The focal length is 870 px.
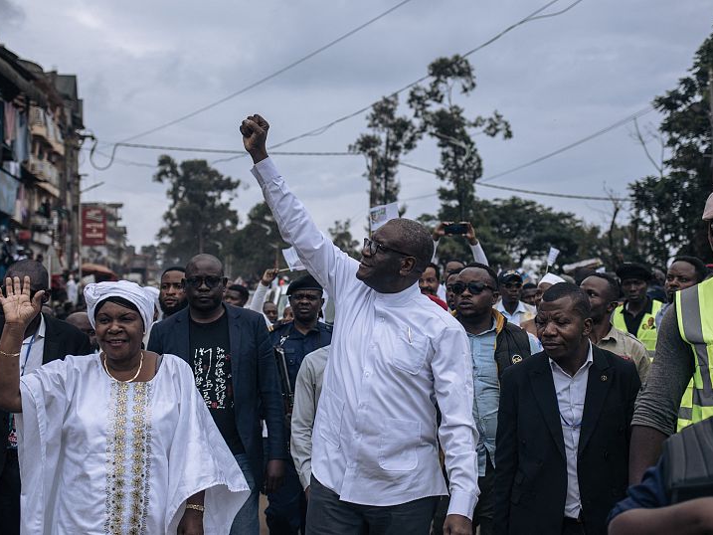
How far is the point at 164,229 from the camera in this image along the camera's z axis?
3112 inches

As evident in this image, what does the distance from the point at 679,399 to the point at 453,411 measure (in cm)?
106

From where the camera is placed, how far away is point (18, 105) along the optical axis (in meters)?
33.4

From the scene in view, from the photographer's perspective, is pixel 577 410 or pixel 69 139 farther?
pixel 69 139

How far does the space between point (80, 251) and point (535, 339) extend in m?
49.9

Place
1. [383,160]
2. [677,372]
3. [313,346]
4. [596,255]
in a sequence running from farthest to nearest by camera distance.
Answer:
[596,255]
[383,160]
[313,346]
[677,372]

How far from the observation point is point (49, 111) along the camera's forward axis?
149ft

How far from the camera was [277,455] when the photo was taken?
17.7 ft

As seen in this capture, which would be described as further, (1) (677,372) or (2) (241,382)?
(2) (241,382)

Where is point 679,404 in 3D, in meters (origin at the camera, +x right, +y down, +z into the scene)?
(1.20, 0.51, 3.20)

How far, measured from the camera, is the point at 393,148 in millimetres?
36469

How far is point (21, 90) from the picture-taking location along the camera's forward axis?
3041 cm

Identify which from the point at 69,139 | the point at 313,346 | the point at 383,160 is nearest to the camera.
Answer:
the point at 313,346

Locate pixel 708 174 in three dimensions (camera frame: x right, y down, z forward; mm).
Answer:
(12422, -3281, 30455)

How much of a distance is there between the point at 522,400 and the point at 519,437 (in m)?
0.19

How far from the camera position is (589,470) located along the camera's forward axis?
13.6ft

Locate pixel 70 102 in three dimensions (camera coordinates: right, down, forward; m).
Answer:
(-17.21, -9.90, 53.15)

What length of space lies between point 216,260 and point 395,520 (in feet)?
8.18

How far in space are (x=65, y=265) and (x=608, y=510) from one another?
50123 millimetres

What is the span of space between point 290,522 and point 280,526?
10cm

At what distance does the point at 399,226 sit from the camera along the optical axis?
14.1ft

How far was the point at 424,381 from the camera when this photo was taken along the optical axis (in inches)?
159

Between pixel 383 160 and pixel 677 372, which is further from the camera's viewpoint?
pixel 383 160
